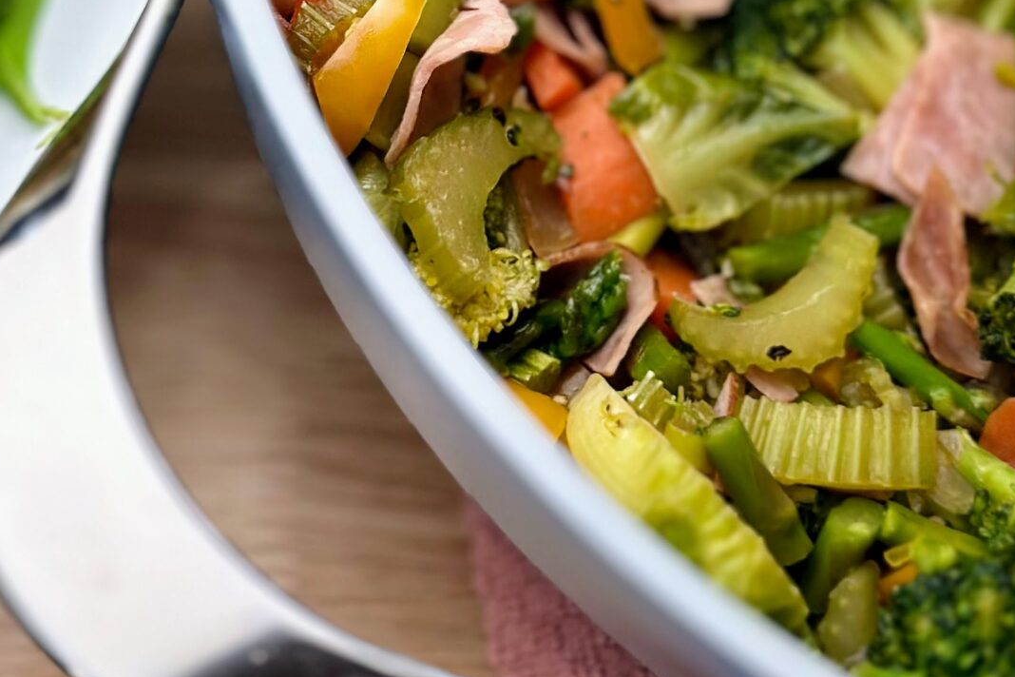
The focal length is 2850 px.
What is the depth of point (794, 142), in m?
0.518
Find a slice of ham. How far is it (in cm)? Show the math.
Pixel: (941, 277)
Edge pixels: (930, 170), (955, 375)
Size in the image = √((955 - 930)² + (375 - 170)²) = 207 px
True size ≈ 3.6 cm
Distance = focal length · true size / size in the image = 2850 · 3.6 / 207 = 49.6 cm
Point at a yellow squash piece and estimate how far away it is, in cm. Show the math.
Pixel: (678, 501)
Edge pixels: (573, 401), (807, 628)
Size in the image = √((807 - 573)² + (628 - 401)²) = 326 px
True size ≈ 5.2 cm
Distance = focal length · true size / size in the image = 2850 · 5.2 / 326 = 45.5 cm
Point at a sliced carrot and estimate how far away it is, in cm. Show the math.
Pixel: (603, 164)
Edge pixels: (587, 89), (612, 236)
Size in the image = √((612 - 587)² + (236 - 89)²) = 149 px
True size ≈ 2.6 cm
Distance = focal length · true size / size in the image = 2850 · 2.6 / 149 = 49.7 cm
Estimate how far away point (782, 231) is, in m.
0.512
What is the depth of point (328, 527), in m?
0.534
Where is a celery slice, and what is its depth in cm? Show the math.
Pixel: (843, 445)
Edge pixels: (741, 423), (935, 457)
Size in the image = √((935 - 741)² + (457 - 423)²) = 197 px
True size ≈ 3.3 cm
Distance = focal length · true size / size in the image = 2850 · 3.3 / 197 = 47.7 cm
